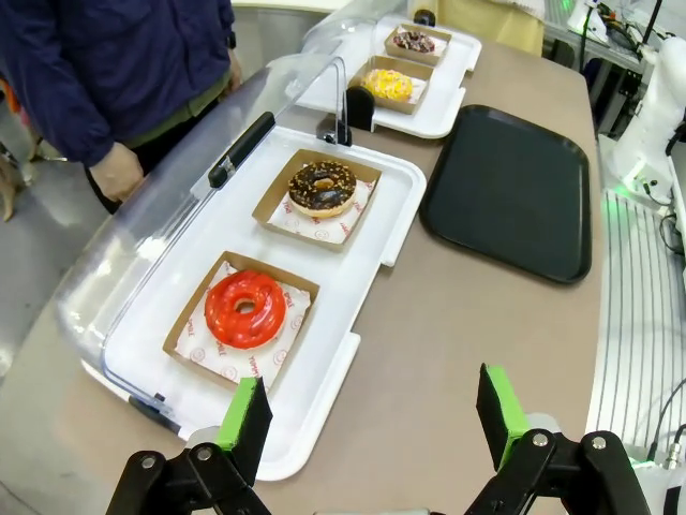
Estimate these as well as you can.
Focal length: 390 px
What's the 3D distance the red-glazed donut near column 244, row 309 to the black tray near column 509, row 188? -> 17.0 inches.
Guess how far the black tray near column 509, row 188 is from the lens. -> 22.3 inches.
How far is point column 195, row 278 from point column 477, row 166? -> 18.0 inches.
